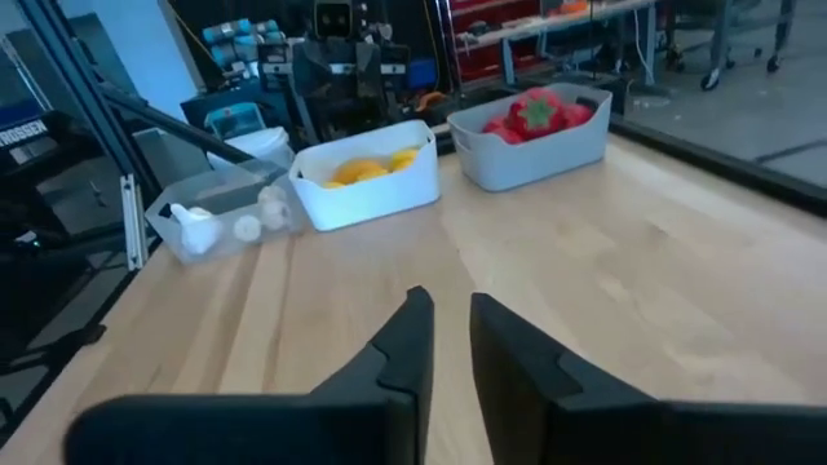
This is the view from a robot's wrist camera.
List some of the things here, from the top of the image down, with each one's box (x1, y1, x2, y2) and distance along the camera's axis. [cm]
gray plastic bin: [447, 83, 612, 191]; 52.4 cm
red strawberry: [525, 88, 565, 107]; 52.8 cm
red strawberry: [508, 94, 566, 141]; 52.5 cm
red strawberry: [563, 103, 594, 128]; 54.1 cm
white plastic bin: [289, 120, 441, 231]; 54.5 cm
red strawberry: [491, 127, 525, 145]; 52.5 cm
white plastic bin: [146, 160, 304, 264]; 63.6 cm
white garlic bulb: [171, 204, 222, 254]; 53.9 cm
white garlic bulb: [234, 214, 262, 243]; 55.9 cm

